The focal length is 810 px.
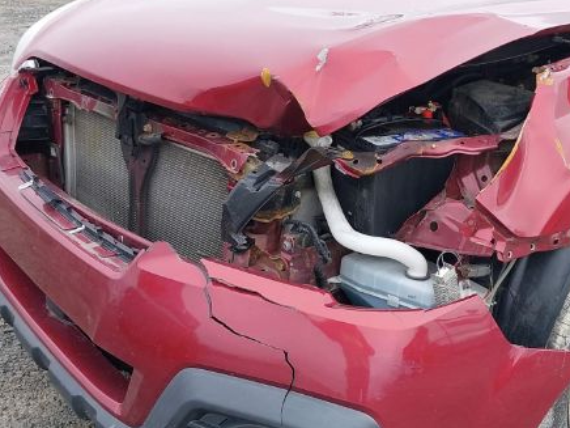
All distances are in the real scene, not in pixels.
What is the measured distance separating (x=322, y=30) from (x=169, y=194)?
60cm

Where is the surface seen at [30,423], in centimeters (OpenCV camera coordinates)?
(-77, 64, 259)

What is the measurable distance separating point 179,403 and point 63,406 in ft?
3.57

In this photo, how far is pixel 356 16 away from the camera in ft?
6.62

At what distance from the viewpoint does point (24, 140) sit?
2.70m

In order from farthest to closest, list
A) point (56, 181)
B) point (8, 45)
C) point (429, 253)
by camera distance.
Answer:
point (8, 45) → point (56, 181) → point (429, 253)

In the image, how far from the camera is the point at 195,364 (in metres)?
1.69

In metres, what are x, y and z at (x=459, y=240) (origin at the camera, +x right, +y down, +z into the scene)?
(0.39, 0.06, 1.77)

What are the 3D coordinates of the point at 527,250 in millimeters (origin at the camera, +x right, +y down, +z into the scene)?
(522, 79, 1701)

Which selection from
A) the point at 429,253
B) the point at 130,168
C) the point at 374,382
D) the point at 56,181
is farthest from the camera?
the point at 56,181

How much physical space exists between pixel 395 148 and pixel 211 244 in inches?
22.0

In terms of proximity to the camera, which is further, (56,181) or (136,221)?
(56,181)

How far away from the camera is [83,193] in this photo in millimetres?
2554

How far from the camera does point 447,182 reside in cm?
192

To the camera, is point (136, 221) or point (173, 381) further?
point (136, 221)

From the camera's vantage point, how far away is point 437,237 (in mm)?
1818

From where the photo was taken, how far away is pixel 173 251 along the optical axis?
6.13ft

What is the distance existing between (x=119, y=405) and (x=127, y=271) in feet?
1.00

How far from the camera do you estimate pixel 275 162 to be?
6.01 feet

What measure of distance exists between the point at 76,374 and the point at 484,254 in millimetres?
1026

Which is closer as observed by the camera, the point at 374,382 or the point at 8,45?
the point at 374,382

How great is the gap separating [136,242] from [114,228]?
0.37 feet

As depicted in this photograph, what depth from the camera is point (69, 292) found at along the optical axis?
6.71 ft
